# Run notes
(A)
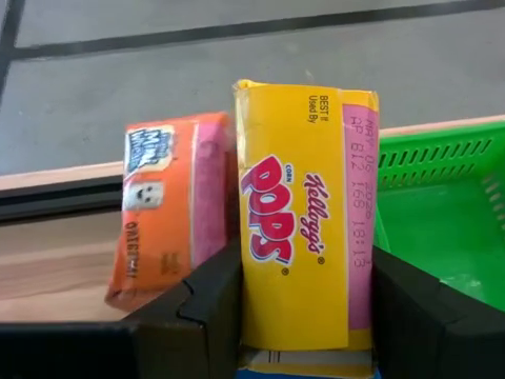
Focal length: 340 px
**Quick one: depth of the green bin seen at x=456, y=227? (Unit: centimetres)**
23.3

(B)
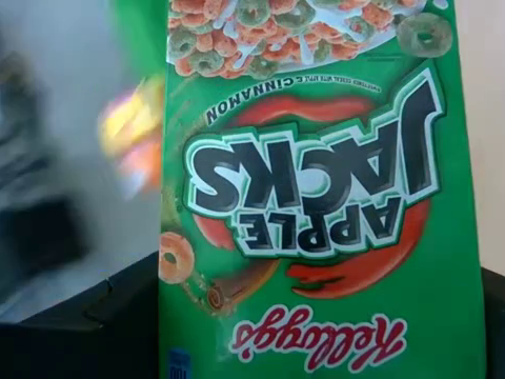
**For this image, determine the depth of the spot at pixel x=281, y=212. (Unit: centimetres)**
7.7

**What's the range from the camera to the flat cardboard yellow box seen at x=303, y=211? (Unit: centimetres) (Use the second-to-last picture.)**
7.9

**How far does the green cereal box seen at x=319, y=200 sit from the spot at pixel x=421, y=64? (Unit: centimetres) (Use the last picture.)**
4.0

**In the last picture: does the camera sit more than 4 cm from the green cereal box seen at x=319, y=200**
yes

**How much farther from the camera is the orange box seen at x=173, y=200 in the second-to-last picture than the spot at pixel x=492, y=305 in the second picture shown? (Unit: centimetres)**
4.8

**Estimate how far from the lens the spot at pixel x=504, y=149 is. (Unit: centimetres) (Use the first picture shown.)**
21.5

